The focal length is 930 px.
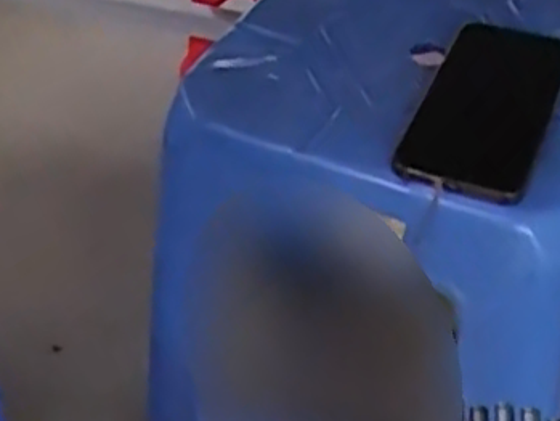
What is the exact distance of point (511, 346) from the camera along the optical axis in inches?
22.13

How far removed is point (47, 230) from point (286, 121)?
708mm

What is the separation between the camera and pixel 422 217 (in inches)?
21.15

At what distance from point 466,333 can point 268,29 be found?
0.238 metres

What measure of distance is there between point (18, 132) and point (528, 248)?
838mm

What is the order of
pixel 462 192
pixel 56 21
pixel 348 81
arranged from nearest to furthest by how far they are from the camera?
pixel 462 192 < pixel 348 81 < pixel 56 21

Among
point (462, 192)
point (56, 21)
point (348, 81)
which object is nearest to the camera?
point (462, 192)

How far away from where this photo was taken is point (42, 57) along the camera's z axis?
1.203 metres

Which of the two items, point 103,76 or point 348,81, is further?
point 103,76

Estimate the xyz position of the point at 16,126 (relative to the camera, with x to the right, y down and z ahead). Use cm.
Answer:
(-34.2, -11.0, 120.8)

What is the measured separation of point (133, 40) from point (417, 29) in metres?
0.602

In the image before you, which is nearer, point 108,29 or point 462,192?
point 462,192

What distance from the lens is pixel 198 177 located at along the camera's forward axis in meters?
0.602

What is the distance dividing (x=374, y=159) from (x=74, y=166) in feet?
2.439

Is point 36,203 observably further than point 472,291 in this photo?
Yes

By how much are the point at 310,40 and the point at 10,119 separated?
68.2 cm

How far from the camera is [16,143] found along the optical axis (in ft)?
3.955

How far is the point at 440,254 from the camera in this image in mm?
547

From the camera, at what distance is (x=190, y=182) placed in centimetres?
60.6

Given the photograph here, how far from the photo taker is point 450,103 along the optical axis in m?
0.569

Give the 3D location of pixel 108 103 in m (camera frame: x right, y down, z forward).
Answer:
(-0.226, -0.141, 1.231)

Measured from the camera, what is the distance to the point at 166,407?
785 mm

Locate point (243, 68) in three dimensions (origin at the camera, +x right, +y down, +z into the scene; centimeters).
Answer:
(-2.4, -9.1, 60.1)
